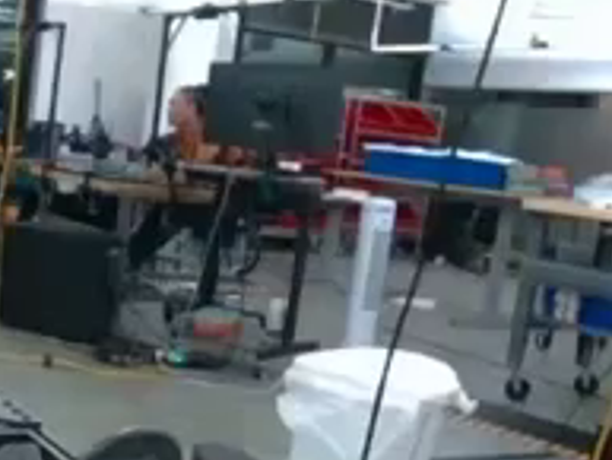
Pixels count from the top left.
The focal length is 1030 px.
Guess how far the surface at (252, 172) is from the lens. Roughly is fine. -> around 16 ft
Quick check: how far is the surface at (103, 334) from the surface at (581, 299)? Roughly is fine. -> around 7 ft
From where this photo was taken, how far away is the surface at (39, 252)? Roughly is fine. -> around 15 ft
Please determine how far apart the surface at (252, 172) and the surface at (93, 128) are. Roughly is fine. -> around 4 ft
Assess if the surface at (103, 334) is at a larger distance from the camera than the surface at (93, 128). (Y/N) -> N
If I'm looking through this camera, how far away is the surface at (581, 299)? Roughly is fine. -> around 16 ft
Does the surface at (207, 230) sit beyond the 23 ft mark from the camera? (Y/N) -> N
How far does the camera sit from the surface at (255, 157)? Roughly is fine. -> around 16 ft
